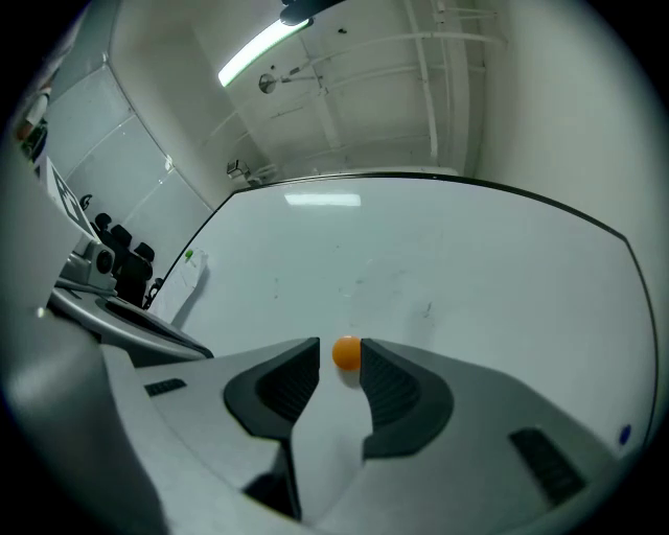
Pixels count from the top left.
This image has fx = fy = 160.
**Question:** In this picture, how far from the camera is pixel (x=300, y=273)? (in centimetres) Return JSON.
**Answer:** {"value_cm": 19.9}

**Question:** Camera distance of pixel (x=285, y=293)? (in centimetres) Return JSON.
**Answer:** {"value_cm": 18.8}

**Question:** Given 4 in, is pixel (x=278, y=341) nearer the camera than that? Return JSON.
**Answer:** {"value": false}

